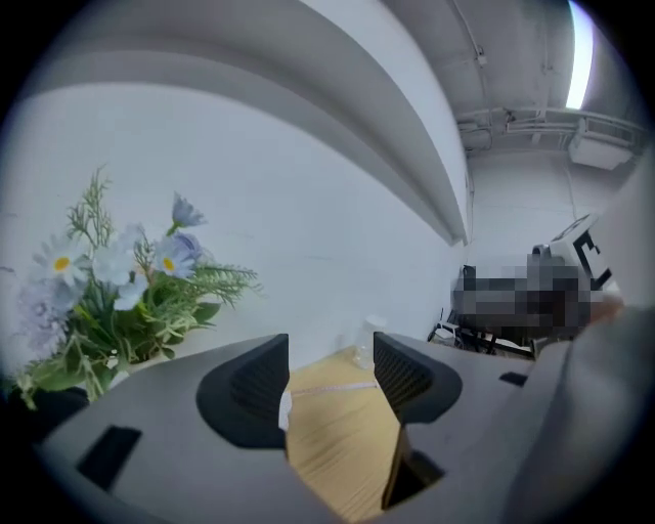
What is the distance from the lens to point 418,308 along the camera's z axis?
0.935 meters

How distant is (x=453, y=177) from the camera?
68.9 centimetres

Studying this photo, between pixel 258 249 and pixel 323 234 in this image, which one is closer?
pixel 258 249

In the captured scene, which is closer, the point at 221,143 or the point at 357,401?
the point at 221,143

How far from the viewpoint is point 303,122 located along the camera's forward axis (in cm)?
28.5

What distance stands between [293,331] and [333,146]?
0.475m

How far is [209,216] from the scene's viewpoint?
21.4 centimetres

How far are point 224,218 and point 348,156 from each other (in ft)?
1.176

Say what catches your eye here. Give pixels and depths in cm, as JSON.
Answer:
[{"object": "tape", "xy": [333, 387], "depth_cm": 31.1}]

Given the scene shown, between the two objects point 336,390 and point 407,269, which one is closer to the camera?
point 336,390

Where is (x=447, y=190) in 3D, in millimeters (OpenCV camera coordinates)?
(652, -379, 679)

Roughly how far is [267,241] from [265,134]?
0.217 metres

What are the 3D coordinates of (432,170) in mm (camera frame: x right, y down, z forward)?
(462, -400, 554)

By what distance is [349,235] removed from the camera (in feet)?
1.405

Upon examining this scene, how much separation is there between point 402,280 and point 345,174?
557mm

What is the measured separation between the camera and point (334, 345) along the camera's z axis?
1.434 ft

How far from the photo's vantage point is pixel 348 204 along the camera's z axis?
0.410 meters

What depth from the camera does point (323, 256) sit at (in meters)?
0.379
